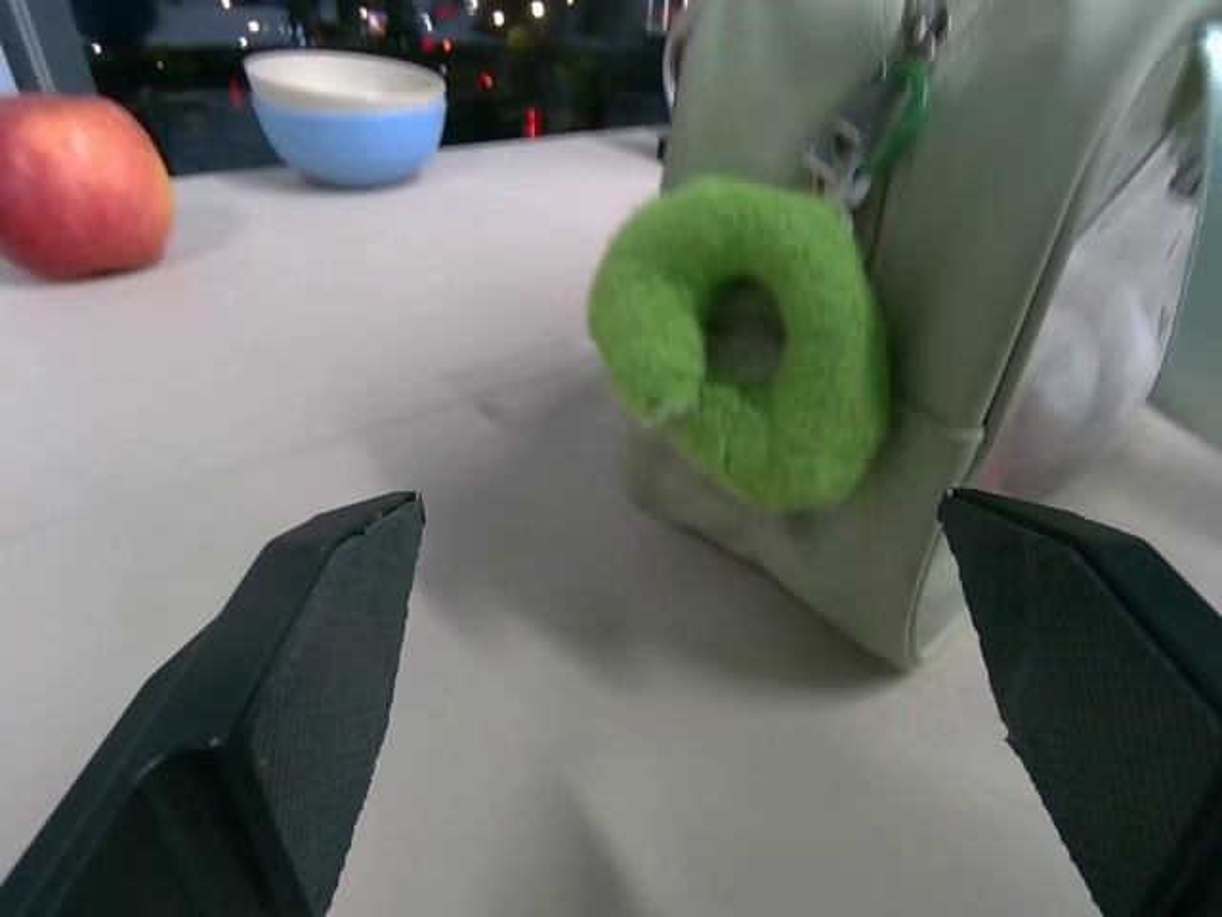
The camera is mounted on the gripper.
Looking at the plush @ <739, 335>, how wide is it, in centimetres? I'd estimate 5.0 cm.
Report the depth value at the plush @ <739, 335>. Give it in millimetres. The plush @ <739, 335> sits about 149 mm away.
